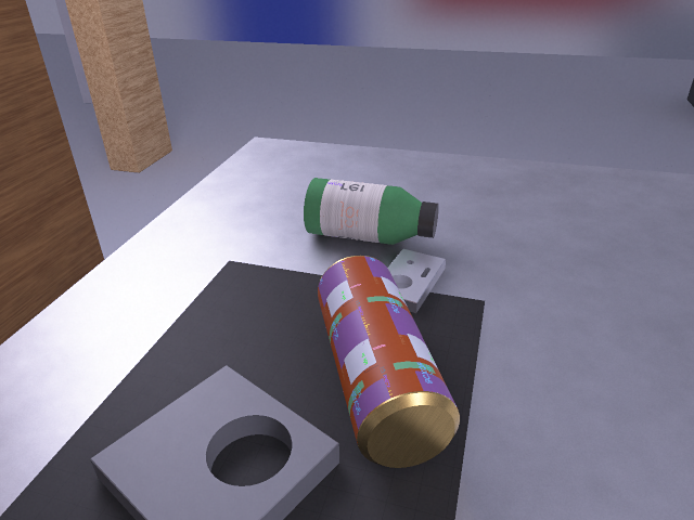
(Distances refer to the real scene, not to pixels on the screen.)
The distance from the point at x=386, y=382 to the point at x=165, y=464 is 11.7 cm.
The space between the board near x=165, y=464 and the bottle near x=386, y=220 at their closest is 17.4 cm.
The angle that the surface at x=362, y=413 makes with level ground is 61°.
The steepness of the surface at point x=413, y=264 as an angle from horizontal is 4°.
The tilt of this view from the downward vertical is 58°.
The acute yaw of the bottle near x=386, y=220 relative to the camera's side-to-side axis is 16°.
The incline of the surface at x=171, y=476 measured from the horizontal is 0°.
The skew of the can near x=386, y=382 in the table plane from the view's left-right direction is 78°.
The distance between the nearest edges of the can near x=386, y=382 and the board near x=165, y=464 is 0.9 cm.
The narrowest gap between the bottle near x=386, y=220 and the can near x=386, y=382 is 7.8 cm.
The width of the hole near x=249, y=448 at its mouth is 4.3 cm.
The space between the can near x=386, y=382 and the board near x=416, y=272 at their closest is 1.1 cm.
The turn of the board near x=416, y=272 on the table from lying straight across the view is 63°.
